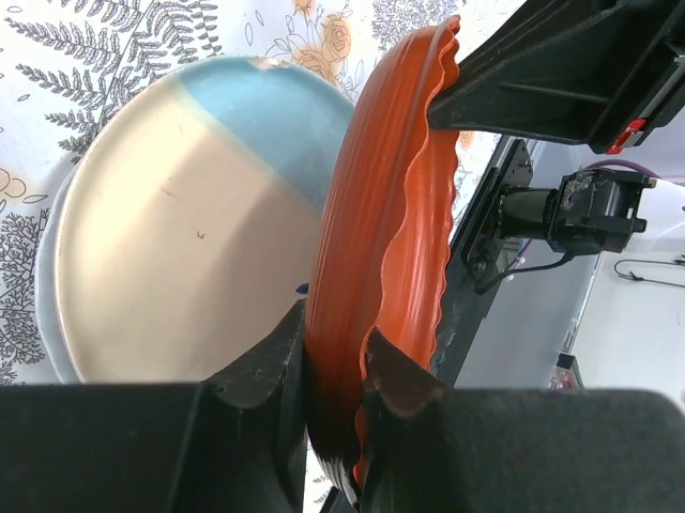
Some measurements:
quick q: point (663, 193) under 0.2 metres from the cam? no
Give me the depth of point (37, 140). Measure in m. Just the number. 0.182
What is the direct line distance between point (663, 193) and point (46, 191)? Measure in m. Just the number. 0.491
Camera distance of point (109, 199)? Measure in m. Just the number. 0.164
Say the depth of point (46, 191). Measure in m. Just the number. 0.187
